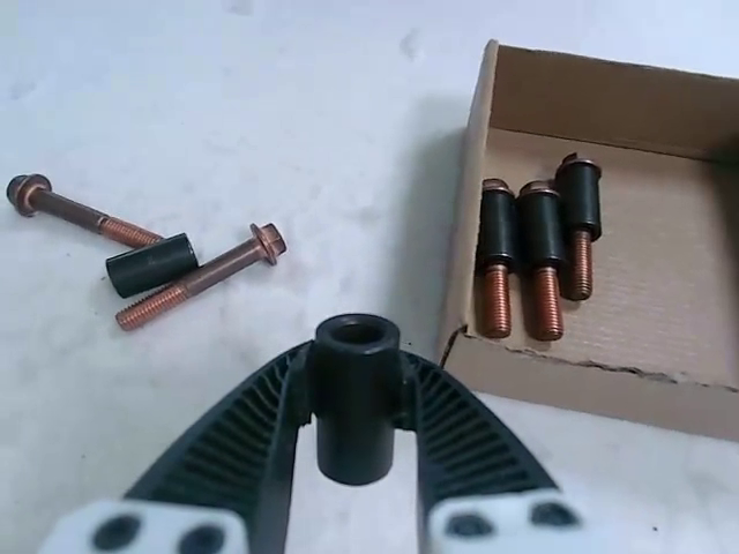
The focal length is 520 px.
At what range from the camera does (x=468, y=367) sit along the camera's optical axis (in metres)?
0.18

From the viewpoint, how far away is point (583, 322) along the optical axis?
0.22m

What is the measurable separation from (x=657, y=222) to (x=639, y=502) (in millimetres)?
132

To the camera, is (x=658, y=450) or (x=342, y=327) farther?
(x=658, y=450)

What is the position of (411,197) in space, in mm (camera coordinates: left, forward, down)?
(-15, 257, -39)

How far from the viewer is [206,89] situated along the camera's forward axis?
296 millimetres

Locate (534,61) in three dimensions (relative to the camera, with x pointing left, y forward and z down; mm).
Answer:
(-70, 240, -99)

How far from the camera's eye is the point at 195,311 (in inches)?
8.71

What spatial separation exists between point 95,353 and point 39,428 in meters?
0.03

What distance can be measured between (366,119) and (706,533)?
237 millimetres

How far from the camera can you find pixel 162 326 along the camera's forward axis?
0.713 ft

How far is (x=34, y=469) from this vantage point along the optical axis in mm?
186

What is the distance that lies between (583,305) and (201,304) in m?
0.16

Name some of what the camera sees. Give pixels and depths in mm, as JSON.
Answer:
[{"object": "held sleeve", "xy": [359, 398], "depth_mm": 117}]

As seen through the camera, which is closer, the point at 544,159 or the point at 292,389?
the point at 292,389

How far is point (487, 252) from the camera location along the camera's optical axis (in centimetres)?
22.4

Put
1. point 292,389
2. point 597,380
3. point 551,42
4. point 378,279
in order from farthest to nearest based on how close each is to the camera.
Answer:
1. point 551,42
2. point 378,279
3. point 597,380
4. point 292,389

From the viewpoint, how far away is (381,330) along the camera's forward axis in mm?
124
